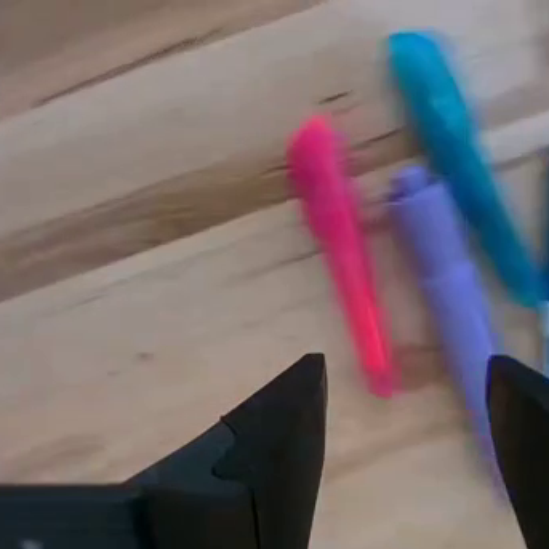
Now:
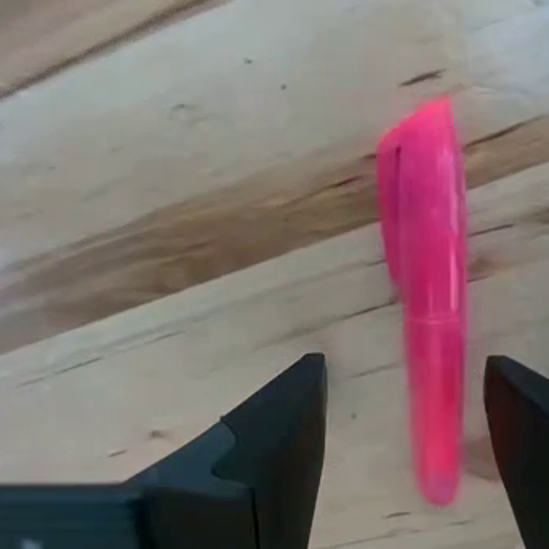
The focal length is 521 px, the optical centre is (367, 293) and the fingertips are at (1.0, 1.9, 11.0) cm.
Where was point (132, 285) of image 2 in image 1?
[132, 238]
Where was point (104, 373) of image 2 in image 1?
[106, 306]
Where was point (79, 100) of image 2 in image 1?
[99, 105]
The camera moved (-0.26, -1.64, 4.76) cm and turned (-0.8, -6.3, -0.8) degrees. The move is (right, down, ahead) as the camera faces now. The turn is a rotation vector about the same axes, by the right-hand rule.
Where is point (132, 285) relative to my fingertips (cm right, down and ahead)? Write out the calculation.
Match in image 1: (132, 238)
Lens distortion: small
Corrected for the turn = (132, 238) rotated by (0.8, 6.3, 0.8) degrees = (198, 230)
Parallax in x = 198 - 132 = 66 px
Pixels from centre = 198 - 367 = -169 px
Depth = (focal length * move right - pixels from centre * move ahead) / parallax = (521 * (-0.26) - (-169) * 4.76) / 66 = (-135.46 - (-804.44)) / 66 = 668.98 / 66 = 10.1 cm
Right of the camera = (x - centre x) * depth / focal length = (132 - 367) * 10.1 / 521 = -4.6 cm
Down from the camera = (y - centre y) * depth / focal length = (285 - 293) * 10.1 / 521 = -0.2 cm
Offset = (right, down, depth) - fingertips = (-4.6, -0.2, 10.1) - (1.0, 1.9, 11.0) = (-5.6, -2.1, -0.9) cm
Is that point where the fingertips would close? no
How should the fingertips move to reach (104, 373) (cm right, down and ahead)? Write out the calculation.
Match in image 1: (106, 306)
Lens distortion: small
Corrected for the turn = (106, 306) rotated by (0.8, 6.3, 0.8) degrees = (174, 295)
Parallax in y = 295 - 373 = -78 px
Pixels from centre = 295 - 293 = 2 px
Depth = (focal length * move down - pixels from centre * move ahead) / parallax = (521 * (-1.64) - 2 * 4.76) / (-78) = (-854.44 - 9.52) / (-78) = -863.96 / (-78) = 11.1 cm
Right of the camera = (x - centre x) * depth / focal length = (104 - 367) * 11.1 / 521 = -5.6 cm
Down from the camera = (y - centre y) * depth / focal length = (373 - 293) * 11.1 / 521 = 1.7 cm
Offset = (right, down, depth) - fingertips = (-5.6, 1.7, 11.1) - (1.0, 1.9, 11.0) = (-6.6, -0.2, 0.1) cm
Is that point where the fingertips would close? no
